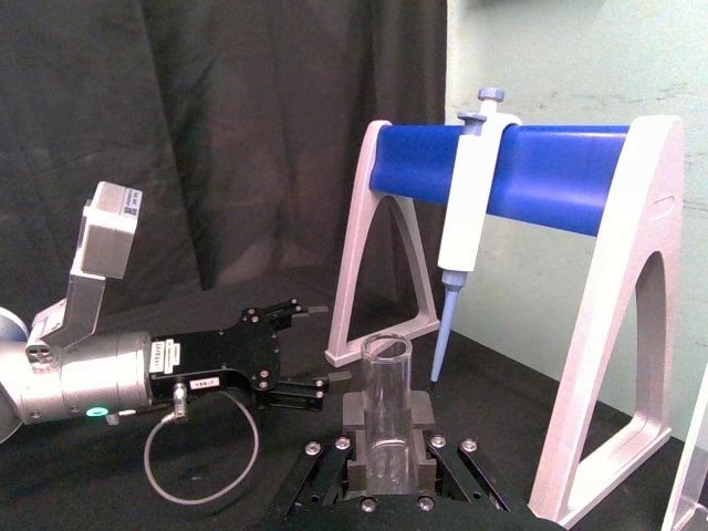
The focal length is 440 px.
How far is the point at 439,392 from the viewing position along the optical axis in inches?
18.67

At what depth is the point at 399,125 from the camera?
441 mm

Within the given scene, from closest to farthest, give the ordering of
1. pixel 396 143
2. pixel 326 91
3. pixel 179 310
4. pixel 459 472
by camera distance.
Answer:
pixel 459 472 → pixel 396 143 → pixel 179 310 → pixel 326 91

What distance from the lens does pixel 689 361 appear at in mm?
630

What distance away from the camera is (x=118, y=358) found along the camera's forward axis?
1.005 ft

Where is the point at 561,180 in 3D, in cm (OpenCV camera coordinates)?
(14.1, -5.8, 29.3)

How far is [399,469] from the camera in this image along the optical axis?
139mm

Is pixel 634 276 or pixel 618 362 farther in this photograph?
pixel 618 362

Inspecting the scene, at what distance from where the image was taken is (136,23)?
583 millimetres

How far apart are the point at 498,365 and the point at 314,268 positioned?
42.6 cm

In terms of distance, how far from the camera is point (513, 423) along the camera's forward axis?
42.4cm

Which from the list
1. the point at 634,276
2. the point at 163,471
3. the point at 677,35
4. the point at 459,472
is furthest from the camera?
the point at 677,35

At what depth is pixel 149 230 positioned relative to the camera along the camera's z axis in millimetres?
681

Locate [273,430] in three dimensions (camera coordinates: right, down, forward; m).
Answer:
(-0.077, 0.159, 0.421)

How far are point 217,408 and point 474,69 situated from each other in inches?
27.90

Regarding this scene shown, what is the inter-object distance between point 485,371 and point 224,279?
1.619ft

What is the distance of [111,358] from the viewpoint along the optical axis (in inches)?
12.00

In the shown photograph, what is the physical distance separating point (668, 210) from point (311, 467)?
0.27 m

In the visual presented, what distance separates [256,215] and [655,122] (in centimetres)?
64.5

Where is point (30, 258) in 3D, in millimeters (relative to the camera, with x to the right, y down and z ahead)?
(-460, -11, 614)

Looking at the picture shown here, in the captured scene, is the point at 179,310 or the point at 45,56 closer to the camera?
the point at 45,56

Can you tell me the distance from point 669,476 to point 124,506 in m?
0.44

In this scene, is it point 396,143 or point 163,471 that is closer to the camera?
point 163,471
